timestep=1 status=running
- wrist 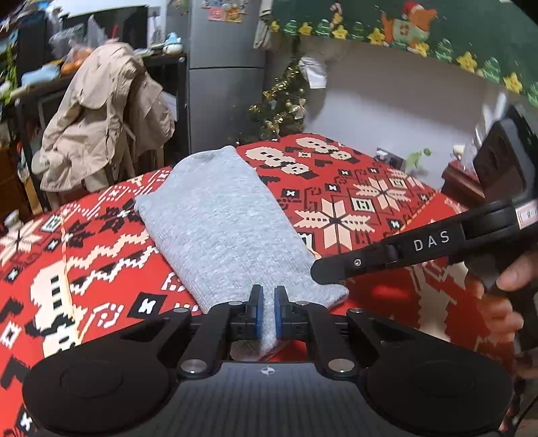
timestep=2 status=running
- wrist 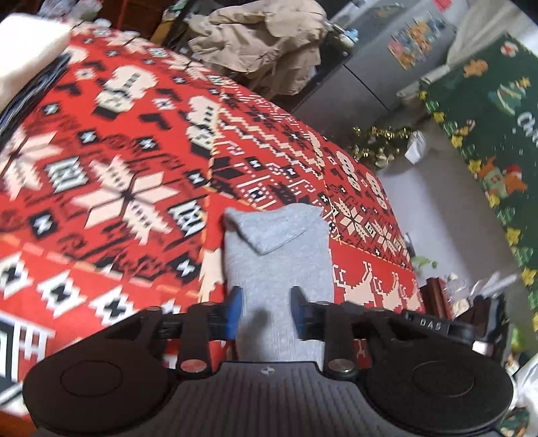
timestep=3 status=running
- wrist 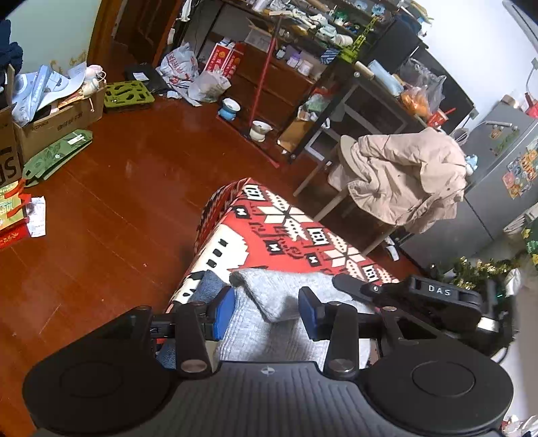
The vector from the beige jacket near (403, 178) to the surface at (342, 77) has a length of 75.2 cm.
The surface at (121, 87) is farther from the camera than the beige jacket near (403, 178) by 17.3 cm.
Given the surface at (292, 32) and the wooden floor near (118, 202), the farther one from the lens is the surface at (292, 32).
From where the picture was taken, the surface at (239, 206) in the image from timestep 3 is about 36.4 cm away.
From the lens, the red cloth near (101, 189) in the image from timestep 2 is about 18.3 cm away.
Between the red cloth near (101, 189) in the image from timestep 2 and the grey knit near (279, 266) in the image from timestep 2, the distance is 18.0 cm.
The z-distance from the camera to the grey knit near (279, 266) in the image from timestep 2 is 23.3 cm.
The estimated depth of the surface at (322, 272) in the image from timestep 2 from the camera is 26.0 cm.
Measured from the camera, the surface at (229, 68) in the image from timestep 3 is 139.0 cm away.
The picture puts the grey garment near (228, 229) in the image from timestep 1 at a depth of 20.9 cm.
